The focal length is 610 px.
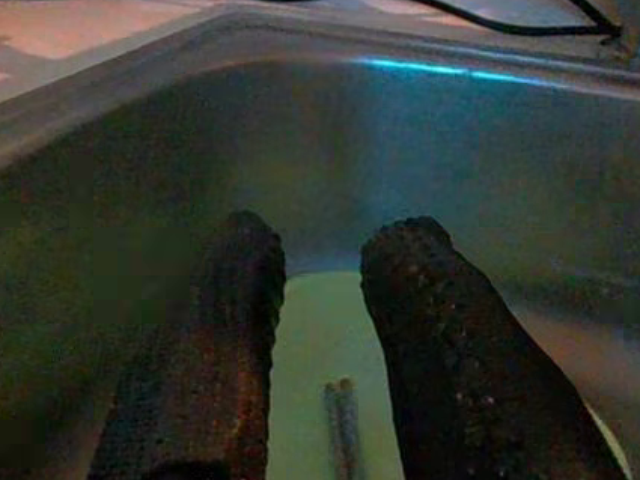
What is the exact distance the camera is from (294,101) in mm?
350

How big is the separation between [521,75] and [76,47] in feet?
0.83

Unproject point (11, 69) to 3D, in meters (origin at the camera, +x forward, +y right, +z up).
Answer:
(0.296, -0.161, 0.088)

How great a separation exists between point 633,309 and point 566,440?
0.34 meters

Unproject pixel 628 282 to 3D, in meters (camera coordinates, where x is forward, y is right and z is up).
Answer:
(0.350, 0.173, -0.023)

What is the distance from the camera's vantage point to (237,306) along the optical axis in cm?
7.4

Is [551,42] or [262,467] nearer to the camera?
[262,467]

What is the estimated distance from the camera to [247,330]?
0.07m

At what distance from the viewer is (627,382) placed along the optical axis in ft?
1.16

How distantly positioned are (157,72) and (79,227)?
9.6 centimetres

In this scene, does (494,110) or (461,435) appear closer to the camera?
(461,435)

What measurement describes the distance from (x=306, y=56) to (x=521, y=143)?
5.20 inches

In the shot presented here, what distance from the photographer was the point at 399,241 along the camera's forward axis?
0.10 m

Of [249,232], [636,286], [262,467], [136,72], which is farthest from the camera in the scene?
[636,286]

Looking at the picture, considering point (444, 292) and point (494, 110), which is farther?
point (494, 110)

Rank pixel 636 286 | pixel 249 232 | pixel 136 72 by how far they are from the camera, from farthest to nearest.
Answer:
pixel 636 286 > pixel 136 72 > pixel 249 232

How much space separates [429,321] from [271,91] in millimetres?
290

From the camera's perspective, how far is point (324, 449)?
0.994 feet

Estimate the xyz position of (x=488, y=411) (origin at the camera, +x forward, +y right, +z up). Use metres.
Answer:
(0.063, 0.017, -0.017)

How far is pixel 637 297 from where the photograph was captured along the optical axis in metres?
0.35

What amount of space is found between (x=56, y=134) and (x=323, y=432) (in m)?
0.19

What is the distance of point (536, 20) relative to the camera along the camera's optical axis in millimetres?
376

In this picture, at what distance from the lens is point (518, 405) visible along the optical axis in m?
0.06
